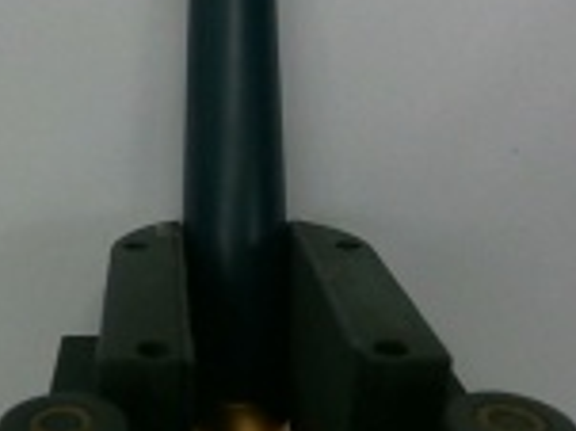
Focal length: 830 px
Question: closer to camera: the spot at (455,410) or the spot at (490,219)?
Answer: spot at (455,410)

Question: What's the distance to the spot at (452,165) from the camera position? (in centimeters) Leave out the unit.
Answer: 11.4

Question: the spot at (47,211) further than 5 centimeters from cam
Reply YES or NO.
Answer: YES

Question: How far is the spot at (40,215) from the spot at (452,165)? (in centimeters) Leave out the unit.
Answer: 5.5

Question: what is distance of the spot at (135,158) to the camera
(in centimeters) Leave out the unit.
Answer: 10.7

